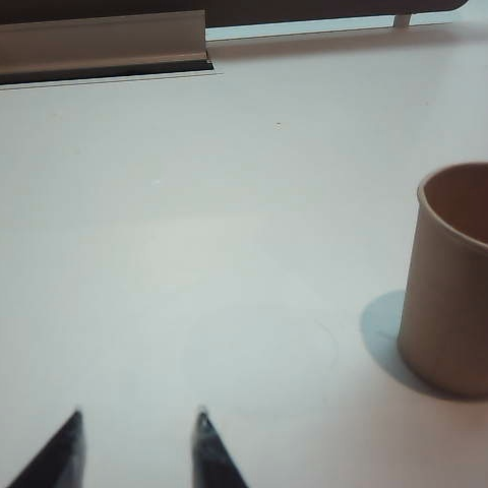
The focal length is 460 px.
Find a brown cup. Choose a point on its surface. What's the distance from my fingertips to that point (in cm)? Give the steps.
Where the fingertips would meet: at (139, 430), depth ≈ 9.5 cm
Brown cup: at (455, 280), depth ≈ 18.8 cm
Forward = object depth - fingertip depth = 18.8 - 9.5 = 9.3 cm
Right of the fingertips ≈ 11.9 cm
Down from the fingertips ≈ -2.4 cm
Distance = √(forward² + right² + down²) = √(9.3² + 11.9² + (-2.4)²) = 15.3 cm
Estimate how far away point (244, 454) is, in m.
0.208
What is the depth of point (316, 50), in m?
0.670
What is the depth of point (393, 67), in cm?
59.4
